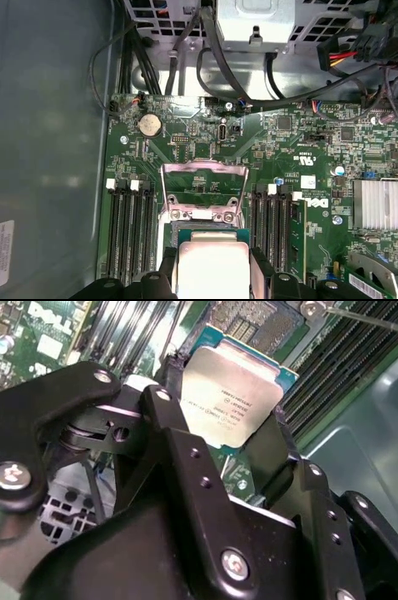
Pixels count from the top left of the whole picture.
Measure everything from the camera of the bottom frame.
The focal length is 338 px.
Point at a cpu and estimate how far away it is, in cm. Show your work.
Position in the image: (234, 400)
Endpoints: (185, 369), (266, 416)
Span in pixels = √((266 − 185)² + (416 − 369)²) = 94 px
True span ≈ 4.2 cm
Distance from the camera = focal length × true span / span in pixels = 338 × 4.2 / 94 = 15.1 cm
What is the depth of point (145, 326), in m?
0.197
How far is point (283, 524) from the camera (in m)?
0.092
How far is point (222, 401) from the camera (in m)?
0.146
